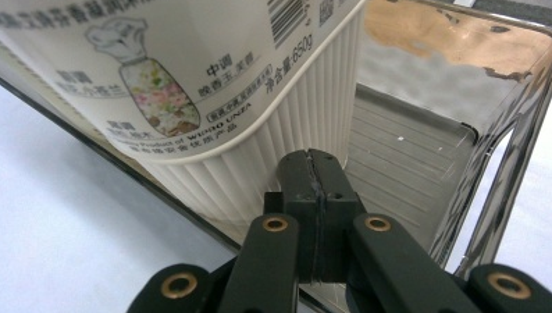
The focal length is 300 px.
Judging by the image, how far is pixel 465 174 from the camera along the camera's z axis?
17.9 cm

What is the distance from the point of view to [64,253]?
19.1 centimetres

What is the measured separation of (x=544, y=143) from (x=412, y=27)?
112mm

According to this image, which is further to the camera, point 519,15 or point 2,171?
point 519,15

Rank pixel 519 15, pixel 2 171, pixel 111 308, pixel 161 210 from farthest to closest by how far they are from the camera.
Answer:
pixel 519 15 > pixel 2 171 > pixel 161 210 > pixel 111 308

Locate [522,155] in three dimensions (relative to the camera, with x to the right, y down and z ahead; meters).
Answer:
(0.087, 0.000, 0.104)

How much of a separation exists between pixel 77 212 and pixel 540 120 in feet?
0.841

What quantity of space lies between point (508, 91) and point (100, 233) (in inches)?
10.07

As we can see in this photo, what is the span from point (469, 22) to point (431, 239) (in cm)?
11.5

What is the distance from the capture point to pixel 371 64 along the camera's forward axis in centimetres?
20.4

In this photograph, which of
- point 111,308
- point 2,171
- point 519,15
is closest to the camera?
point 111,308

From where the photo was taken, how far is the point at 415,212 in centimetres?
17.4

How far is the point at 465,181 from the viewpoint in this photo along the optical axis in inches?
6.71

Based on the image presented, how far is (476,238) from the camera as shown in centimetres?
10.4

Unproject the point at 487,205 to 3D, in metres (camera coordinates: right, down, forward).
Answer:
(0.077, 0.018, 0.108)

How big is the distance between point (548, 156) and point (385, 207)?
104mm

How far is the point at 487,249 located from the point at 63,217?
0.238 metres

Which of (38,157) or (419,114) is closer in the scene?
(419,114)

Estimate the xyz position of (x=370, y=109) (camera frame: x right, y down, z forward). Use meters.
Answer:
(0.067, -0.033, 0.212)

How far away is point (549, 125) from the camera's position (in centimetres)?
18.8

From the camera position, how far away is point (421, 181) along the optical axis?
18.2 centimetres

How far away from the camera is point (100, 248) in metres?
0.189

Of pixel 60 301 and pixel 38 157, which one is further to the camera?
pixel 38 157
